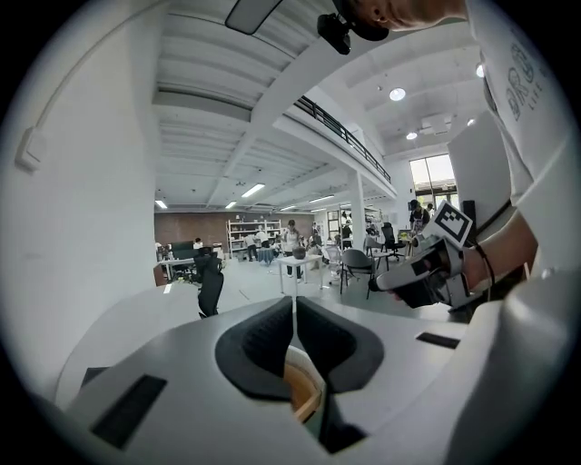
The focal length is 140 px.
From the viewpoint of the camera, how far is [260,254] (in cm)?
501.7

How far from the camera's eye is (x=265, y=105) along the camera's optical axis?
3.775 ft

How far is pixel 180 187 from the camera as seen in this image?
3316 mm

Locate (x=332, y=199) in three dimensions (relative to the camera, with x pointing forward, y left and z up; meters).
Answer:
(5.060, -1.672, 1.244)

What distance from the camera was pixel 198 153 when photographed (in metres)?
2.046

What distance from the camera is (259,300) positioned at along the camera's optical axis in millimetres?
2490

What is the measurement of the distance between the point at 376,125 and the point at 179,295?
25.806 ft

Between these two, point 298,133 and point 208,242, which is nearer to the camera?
point 298,133

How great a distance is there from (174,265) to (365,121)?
27.656 feet

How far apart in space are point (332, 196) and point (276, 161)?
9.180 ft

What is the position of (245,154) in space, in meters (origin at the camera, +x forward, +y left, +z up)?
(2.389, 0.849, 1.493)

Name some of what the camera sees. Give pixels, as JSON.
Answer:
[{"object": "drawer", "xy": [304, 386]}]

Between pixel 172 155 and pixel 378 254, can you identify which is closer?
pixel 172 155

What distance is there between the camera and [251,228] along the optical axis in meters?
5.374

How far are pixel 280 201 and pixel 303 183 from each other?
150.7 centimetres

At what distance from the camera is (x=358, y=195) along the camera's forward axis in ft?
9.262

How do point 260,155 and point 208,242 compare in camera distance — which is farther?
point 208,242

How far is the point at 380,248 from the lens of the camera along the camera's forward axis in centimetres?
273.5
